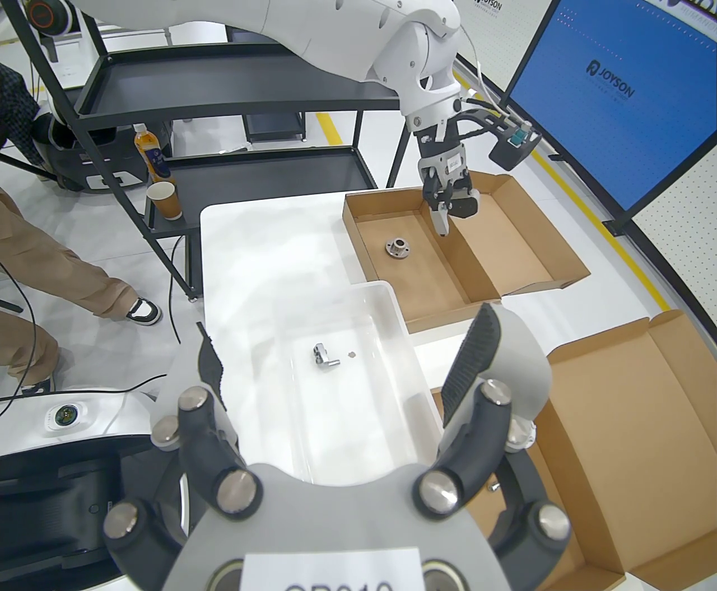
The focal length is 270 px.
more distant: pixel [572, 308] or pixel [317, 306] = Pixel [572, 308].
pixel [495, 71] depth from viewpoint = 201.9 centimeters.
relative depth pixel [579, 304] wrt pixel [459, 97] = 90.8 centimeters.
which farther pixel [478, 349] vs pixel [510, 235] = Pixel [510, 235].
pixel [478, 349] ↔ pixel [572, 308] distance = 151.3 centimeters.
